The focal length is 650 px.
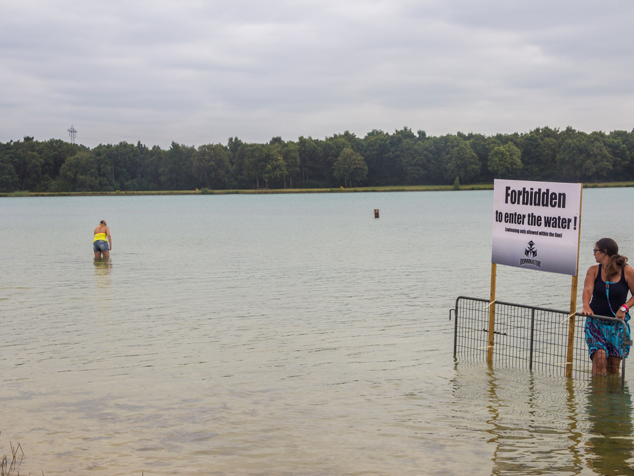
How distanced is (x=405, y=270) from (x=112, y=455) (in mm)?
15499

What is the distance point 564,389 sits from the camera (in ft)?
26.8

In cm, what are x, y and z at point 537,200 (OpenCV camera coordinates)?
(269, -45, 795)

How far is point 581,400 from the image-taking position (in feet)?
25.4

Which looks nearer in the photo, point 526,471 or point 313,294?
point 526,471

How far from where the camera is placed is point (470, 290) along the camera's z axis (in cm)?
1700

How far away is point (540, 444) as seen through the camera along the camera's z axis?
6.46 m

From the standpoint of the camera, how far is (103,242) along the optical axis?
25720 mm

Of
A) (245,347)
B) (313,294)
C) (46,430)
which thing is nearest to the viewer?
(46,430)

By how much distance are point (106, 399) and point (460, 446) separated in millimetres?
4333

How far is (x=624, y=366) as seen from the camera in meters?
7.63

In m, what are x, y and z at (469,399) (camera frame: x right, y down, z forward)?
(1.86, 1.97, 7.94)

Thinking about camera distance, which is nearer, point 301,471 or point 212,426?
point 301,471

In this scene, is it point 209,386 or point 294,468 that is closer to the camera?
point 294,468

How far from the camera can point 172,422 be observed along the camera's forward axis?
7254mm

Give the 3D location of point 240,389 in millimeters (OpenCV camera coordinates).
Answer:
(-1001, 1981, 8485)

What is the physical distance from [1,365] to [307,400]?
16.2 ft

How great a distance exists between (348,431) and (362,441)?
0.30 m

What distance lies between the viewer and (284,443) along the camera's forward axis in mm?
6646

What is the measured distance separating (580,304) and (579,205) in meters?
7.09

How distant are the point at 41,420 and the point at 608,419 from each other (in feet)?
20.7

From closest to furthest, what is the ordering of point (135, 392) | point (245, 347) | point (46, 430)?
point (46, 430), point (135, 392), point (245, 347)

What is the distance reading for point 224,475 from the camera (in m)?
5.90
